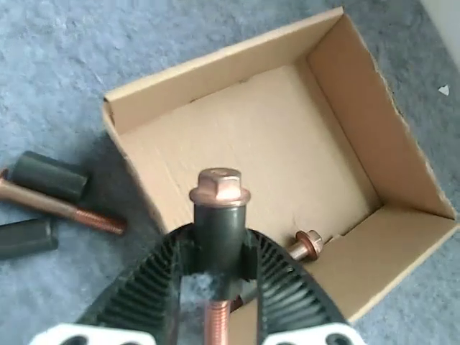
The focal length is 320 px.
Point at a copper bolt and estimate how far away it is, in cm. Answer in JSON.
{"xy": [218, 310], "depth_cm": 11.7}
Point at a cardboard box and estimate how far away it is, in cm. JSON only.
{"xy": [290, 107], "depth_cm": 23.1}
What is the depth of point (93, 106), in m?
0.192
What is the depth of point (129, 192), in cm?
18.9
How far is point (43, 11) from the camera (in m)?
0.193
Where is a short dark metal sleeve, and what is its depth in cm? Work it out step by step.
Pixel: (61, 180)
Edge pixels: (44, 193), (55, 159)
Span in pixels = sqrt((55 - 44)^2 + (193 - 159)^2) = 36 px
Physical span: about 1.8 cm
Depth = focal length * physical span / span in pixels = 320 * 1.8 / 36 = 16.0 cm
